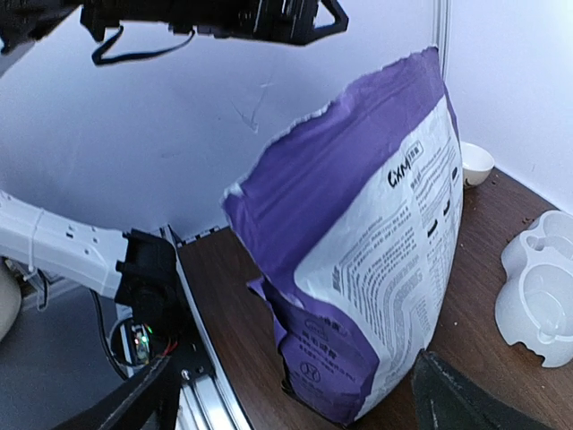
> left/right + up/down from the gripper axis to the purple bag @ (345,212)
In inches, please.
The gripper should go 1.0 in right and 1.1 in up.
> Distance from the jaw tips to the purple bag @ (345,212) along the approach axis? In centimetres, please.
I'd say 7.4 cm.
